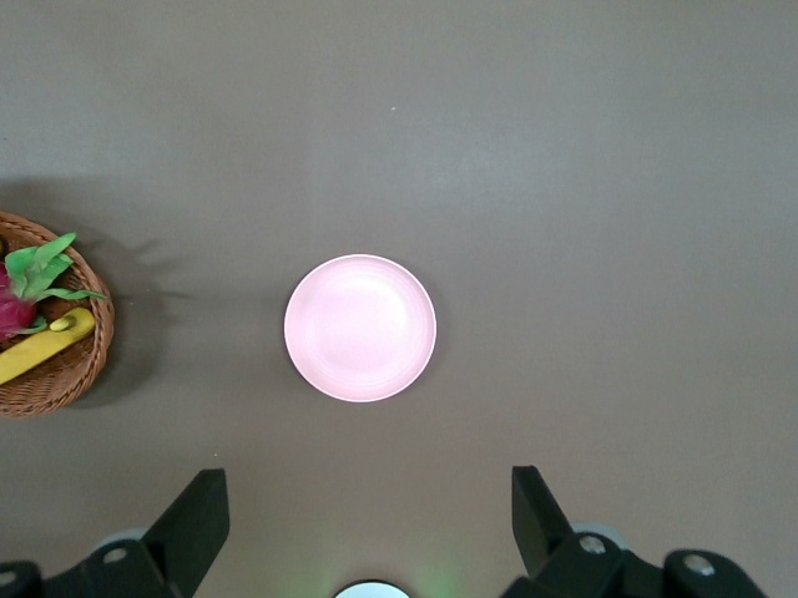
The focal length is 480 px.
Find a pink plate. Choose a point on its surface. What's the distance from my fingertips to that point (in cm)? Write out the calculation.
Where the fingertips would meet: pixel (370, 476), depth ≈ 16.4 cm
Pink plate: pixel (359, 328), depth ≈ 64.7 cm
Ahead = object depth − fingertip depth = 64.7 − 16.4 = 48.3 cm
Right of the fingertips ≈ -4.6 cm
Down from the fingertips ≈ -2.3 cm
Total distance = √(ahead² + right² + down²) = √(48.3² + (-4.6)² + (-2.3)²) = 48.6 cm
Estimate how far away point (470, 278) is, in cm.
64.9
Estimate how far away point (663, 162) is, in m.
0.634
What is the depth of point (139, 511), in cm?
68.5
